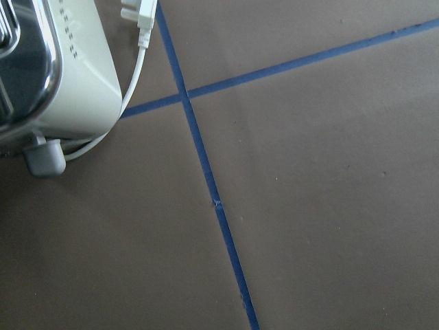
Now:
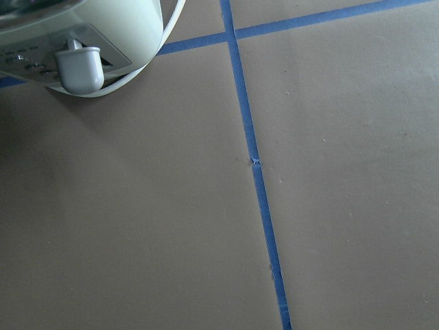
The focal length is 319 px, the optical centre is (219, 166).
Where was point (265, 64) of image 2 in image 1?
[217, 118]
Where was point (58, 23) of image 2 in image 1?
[21, 132]
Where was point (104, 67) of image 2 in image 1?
[70, 141]
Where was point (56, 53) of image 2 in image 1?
[23, 149]
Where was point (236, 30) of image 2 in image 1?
[188, 91]
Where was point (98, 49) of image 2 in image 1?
[58, 140]
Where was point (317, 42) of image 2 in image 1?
[261, 94]
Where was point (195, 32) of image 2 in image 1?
[152, 95]
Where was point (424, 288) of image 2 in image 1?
[382, 303]
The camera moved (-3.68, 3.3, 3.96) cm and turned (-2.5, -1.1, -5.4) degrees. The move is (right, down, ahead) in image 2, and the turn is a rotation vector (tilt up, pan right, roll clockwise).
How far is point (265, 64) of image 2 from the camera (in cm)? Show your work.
In image 1: (217, 118)
Lens distortion: small
Without the rotation = (217, 118) rotated by (2.5, 1.1, 5.4) degrees = (228, 104)
Parallax in y = 104 - 64 = 40 px
Pixels from centre = 104 - 166 = -62 px
Depth = (focal length · move down - pixels from centre · move ahead) / parallax = (319 · 3.3 - (-62) · 3.96) / 40 = (1052.7 - (-245.52)) / 40 = 1298.22 / 40 = 32.5 cm
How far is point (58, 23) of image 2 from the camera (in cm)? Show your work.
In image 1: (21, 132)
Lens distortion: small
Without the rotation = (21, 132) rotated by (2.5, 1.1, 5.4) degrees = (33, 100)
Parallax in y = 100 - 23 = 77 px
Pixels from centre = 100 - 166 = -66 px
Depth = (focal length · move down - pixels from centre · move ahead) / parallax = (319 · 3.3 - (-66) · 3.96) / 77 = (1052.7 - (-261.36)) / 77 = 1314.06 / 77 = 17.1 cm
